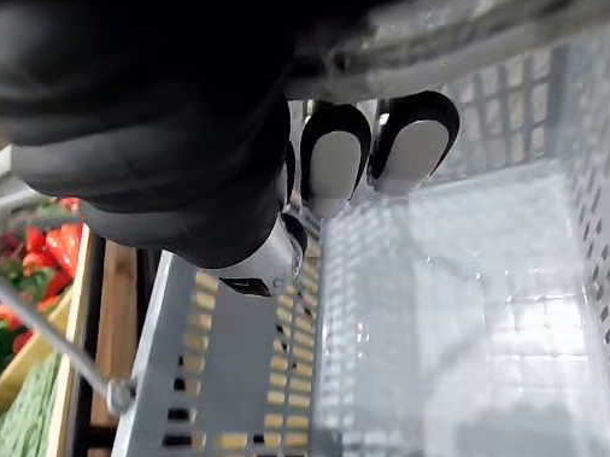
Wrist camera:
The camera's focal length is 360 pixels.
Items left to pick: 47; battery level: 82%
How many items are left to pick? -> 47 items
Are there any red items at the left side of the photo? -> Yes, there are some red items at the left side.
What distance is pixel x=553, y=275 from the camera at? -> 286 mm or so.
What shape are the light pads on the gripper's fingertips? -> Rounded ovals
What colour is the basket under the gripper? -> The basket is grey.
